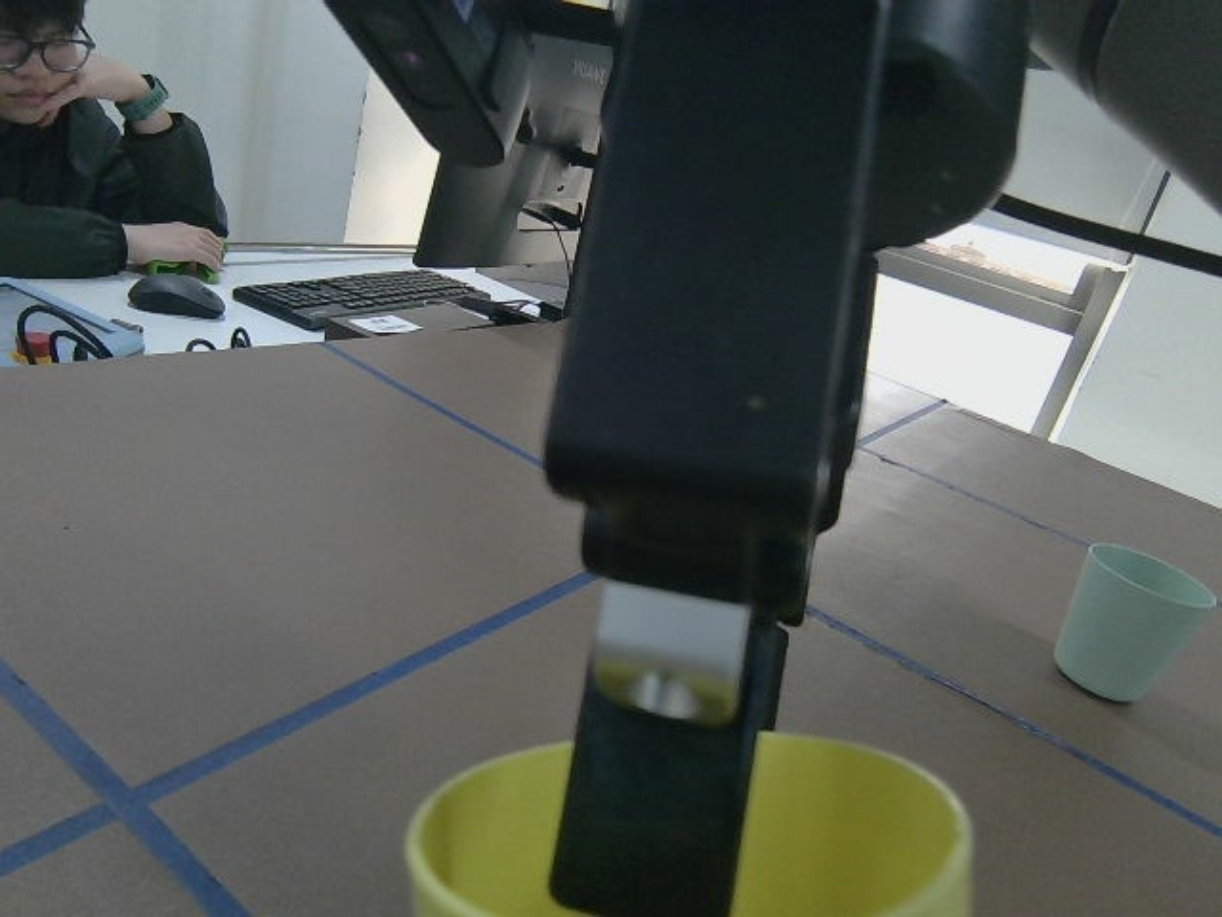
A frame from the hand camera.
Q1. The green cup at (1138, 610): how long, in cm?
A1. roughly 10.1 cm

